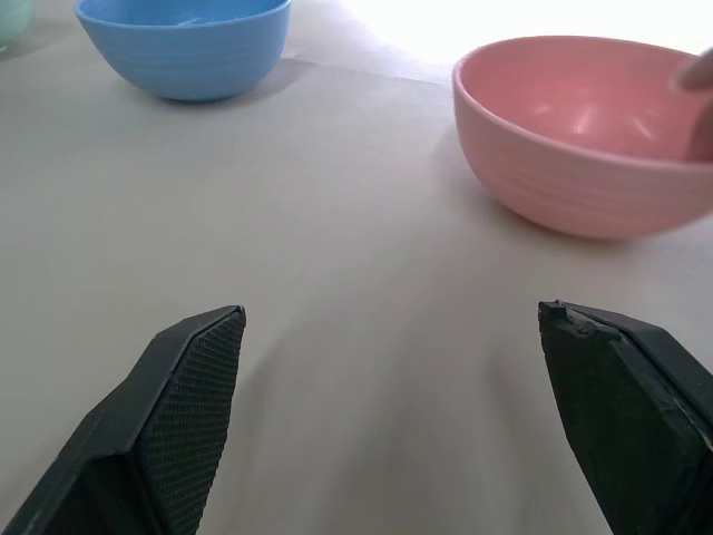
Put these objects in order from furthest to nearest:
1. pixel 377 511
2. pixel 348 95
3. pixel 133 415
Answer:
pixel 348 95 > pixel 377 511 > pixel 133 415

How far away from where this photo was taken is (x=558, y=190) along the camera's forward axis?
0.518 ft

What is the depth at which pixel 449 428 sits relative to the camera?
127 mm

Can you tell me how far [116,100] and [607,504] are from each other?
1.095 ft

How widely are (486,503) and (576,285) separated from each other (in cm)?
9.9

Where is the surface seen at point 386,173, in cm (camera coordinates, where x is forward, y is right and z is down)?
(23.3, 1.8, -5.0)

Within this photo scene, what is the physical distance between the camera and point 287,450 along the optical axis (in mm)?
123

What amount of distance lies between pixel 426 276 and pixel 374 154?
0.098 m

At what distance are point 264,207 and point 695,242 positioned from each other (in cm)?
19.5

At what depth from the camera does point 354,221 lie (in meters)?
0.204

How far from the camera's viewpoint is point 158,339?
78mm

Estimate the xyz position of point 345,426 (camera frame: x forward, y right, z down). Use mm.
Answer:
(129, -2, 46)

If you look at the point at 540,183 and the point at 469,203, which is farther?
the point at 469,203

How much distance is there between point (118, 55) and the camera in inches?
9.71

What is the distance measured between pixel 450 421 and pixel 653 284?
0.360ft

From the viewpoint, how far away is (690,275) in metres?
0.178

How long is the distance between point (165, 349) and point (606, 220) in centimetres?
15.8

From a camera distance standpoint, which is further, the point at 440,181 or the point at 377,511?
the point at 440,181

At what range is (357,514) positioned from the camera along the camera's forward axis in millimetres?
111

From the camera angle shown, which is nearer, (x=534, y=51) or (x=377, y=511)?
(x=377, y=511)

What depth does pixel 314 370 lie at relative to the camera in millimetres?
143

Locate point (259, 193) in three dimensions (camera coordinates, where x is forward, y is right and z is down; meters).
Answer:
(0.217, -0.046, -0.037)

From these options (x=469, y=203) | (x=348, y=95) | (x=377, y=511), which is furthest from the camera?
(x=348, y=95)
